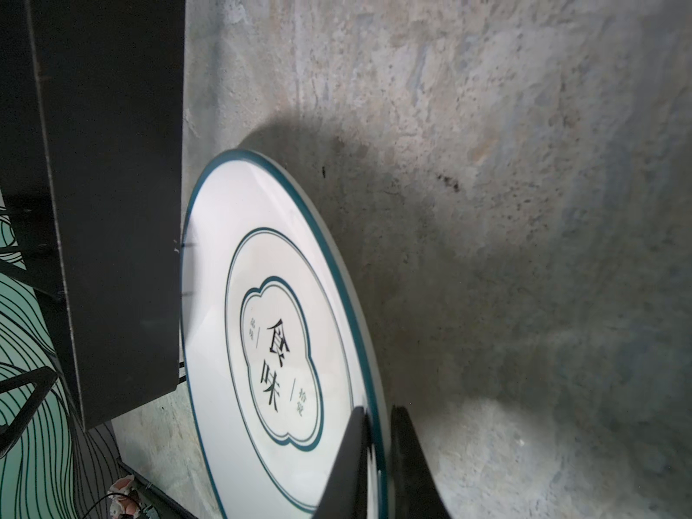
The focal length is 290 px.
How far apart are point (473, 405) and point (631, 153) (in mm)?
85

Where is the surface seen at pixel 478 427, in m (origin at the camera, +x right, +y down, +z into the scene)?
(0.048, 0.056, 0.100)

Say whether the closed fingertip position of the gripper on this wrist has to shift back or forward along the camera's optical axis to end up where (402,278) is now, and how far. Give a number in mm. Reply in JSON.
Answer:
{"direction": "forward", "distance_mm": 17}

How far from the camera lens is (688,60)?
2.10 inches

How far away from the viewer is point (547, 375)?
0.270ft

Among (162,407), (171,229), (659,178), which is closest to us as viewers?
(659,178)

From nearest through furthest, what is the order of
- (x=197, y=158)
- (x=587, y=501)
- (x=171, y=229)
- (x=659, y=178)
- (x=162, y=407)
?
1. (x=659, y=178)
2. (x=587, y=501)
3. (x=171, y=229)
4. (x=197, y=158)
5. (x=162, y=407)

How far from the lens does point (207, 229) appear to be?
178 mm

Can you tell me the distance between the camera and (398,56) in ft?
0.321

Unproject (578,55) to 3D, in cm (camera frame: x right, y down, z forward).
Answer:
(5.7, -4.8, 6.6)

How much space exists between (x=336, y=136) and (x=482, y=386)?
0.106 m

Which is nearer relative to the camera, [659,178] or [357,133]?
[659,178]

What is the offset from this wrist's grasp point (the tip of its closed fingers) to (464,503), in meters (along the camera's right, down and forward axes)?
(0.036, 0.040, 0.016)

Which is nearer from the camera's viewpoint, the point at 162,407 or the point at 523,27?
the point at 523,27

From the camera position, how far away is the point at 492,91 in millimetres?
80

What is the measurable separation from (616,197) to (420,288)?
0.204 feet

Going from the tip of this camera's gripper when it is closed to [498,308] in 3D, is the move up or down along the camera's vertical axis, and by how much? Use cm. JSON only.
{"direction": "up", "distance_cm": 3.5}

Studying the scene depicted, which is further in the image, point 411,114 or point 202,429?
point 202,429

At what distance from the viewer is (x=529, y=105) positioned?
7.4cm

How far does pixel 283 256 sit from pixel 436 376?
8.3 centimetres

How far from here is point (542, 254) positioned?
7.8cm

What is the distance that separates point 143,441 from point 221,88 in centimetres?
50.9

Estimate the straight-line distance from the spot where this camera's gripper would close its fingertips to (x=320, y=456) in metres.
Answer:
0.070

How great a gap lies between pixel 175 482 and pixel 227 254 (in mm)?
375

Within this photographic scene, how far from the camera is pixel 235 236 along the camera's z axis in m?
0.165

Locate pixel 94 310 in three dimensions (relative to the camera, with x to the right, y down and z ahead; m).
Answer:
(-0.131, 0.025, 0.170)

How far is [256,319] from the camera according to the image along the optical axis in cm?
17.2
